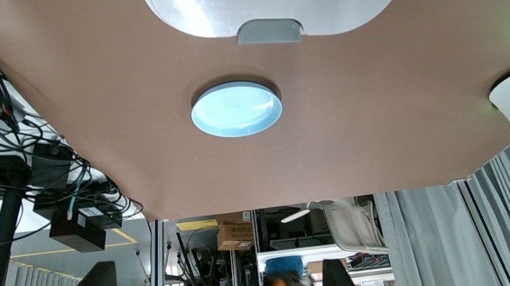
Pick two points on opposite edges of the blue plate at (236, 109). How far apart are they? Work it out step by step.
Actual size ≈ 18.2 cm
Edge pixels: (192, 109), (282, 109)
Size in the image = 282 - 192 = 90 px
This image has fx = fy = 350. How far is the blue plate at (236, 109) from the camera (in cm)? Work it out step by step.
Depth = focal length · actual size / size in the image = 350 · 18.2 / 90 = 70.8 cm
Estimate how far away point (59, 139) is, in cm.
77.5
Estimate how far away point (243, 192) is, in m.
1.147
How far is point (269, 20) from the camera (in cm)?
33.5
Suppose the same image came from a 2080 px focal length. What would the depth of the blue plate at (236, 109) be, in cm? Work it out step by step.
Depth = focal length · actual size / size in the image = 2080 · 18.2 / 90 = 420.6 cm
